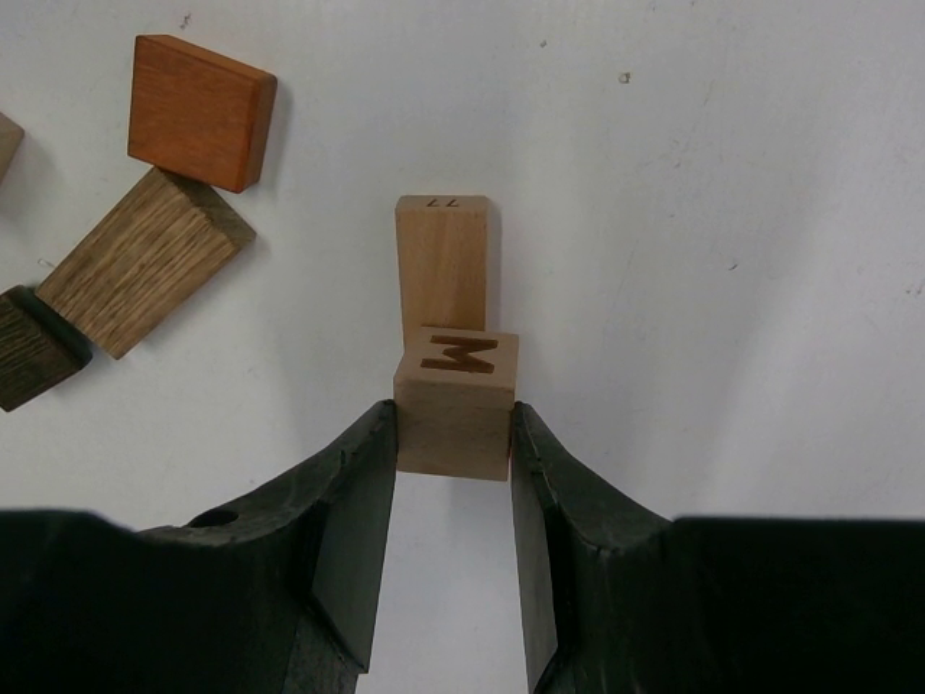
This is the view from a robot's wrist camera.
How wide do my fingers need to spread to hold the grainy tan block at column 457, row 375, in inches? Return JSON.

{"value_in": 1.1}

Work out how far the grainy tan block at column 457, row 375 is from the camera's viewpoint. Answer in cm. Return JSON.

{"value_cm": 13.6}

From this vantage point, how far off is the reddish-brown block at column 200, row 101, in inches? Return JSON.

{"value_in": 5.4}

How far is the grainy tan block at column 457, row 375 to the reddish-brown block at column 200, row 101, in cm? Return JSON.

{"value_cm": 9.2}

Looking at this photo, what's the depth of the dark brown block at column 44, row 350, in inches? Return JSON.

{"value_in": 6.7}

